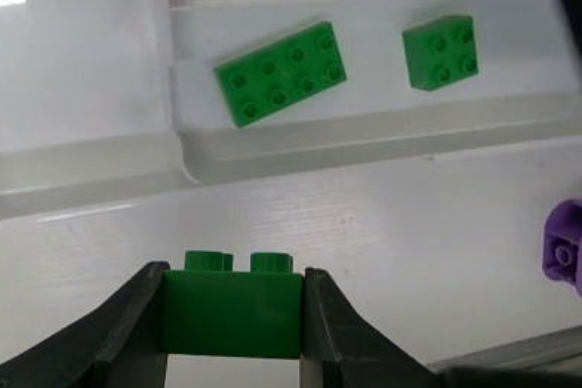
If the small green brick near [439, 51] slid sideways at a constant speed, which way, left or right, would get it out of the photo sooner? -> right
Suppose the picture is mirrored top-to-bottom. Is the small green brick near [439, 51] then to the right or left of the long green brick near [280, 73]? -> right
